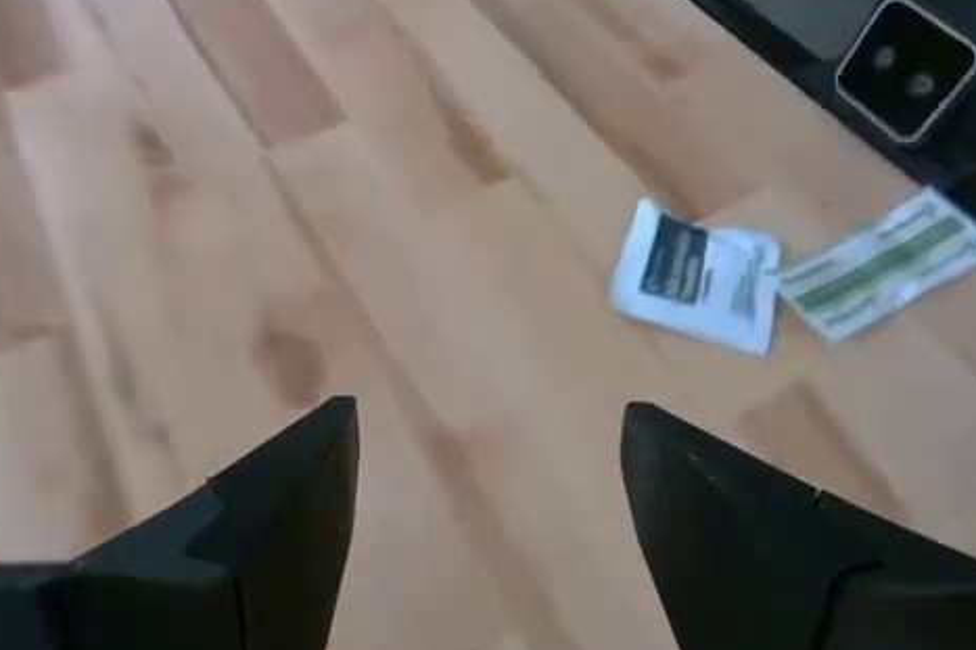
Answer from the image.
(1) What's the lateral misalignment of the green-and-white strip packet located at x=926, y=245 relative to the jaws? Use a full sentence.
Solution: To be in line with the green-and-white strip packet located at x=926, y=245, the fingertips should slide 17.3 centimetres to the right.
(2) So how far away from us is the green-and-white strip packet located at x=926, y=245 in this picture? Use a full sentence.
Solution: The camera depth at the green-and-white strip packet located at x=926, y=245 is 25.3 centimetres.
